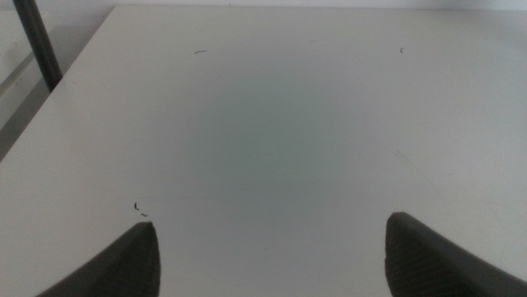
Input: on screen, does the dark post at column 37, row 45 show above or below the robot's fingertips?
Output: The dark post at column 37, row 45 appears above the robot's fingertips in the camera image.
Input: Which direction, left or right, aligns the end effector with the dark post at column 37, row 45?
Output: Looks like left.
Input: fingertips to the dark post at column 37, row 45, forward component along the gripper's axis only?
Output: About 0.298 m.
